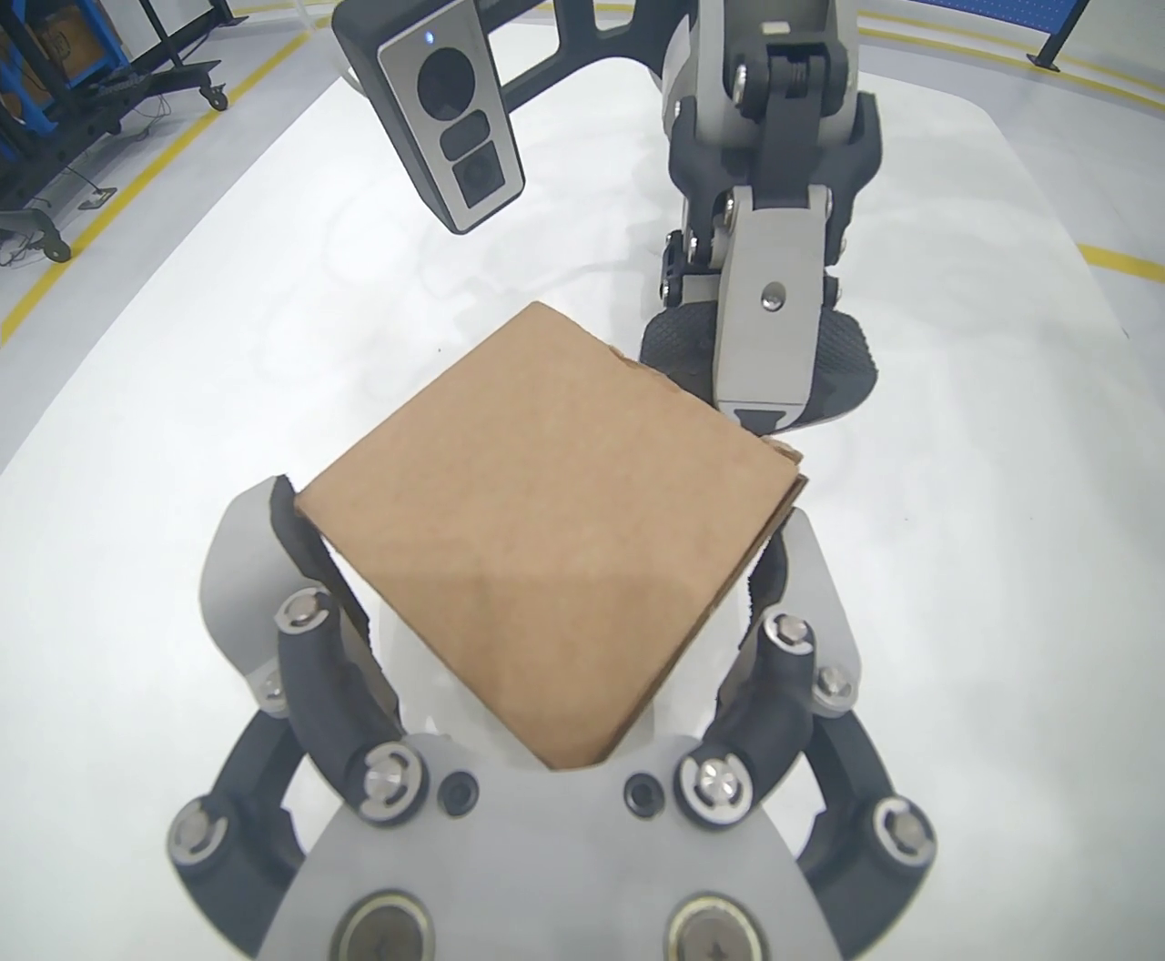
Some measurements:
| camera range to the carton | 89 mm |
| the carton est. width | 83 mm |
